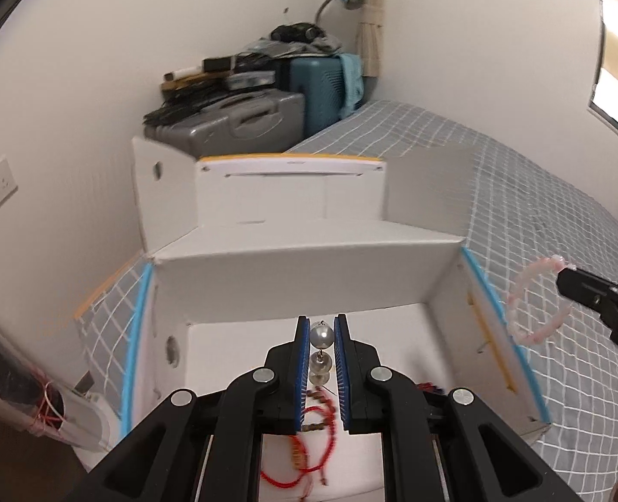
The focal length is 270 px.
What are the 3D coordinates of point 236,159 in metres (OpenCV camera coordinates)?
(-0.124, -0.158, 0.425)

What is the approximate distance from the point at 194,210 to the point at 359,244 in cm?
29.3

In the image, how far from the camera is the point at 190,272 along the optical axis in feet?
0.784

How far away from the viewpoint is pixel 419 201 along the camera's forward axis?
0.370m

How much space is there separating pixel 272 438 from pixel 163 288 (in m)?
0.188

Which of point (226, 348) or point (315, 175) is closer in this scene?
point (226, 348)

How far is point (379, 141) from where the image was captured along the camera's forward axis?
798 mm

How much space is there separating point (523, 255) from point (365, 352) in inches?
23.69

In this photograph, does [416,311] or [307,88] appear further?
[307,88]

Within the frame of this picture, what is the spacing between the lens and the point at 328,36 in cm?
76.0

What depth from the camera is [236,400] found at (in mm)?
62

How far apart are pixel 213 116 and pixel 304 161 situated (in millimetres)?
295

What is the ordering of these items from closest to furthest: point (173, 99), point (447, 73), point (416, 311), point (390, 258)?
point (390, 258), point (416, 311), point (173, 99), point (447, 73)

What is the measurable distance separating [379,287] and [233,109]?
1.871 ft

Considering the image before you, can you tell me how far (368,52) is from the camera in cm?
83.8

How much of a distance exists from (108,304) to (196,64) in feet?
2.355

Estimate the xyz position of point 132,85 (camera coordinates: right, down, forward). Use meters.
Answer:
(-0.478, -0.451, 0.492)

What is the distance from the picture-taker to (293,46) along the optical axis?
70.6 centimetres

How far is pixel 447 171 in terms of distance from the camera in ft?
0.973

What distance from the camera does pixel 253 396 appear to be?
0.064 m

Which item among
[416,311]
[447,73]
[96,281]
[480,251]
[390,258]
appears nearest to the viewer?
[390,258]

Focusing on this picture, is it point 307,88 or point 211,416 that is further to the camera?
point 307,88

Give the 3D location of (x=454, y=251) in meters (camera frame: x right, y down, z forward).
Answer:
(0.170, -0.001, 0.279)
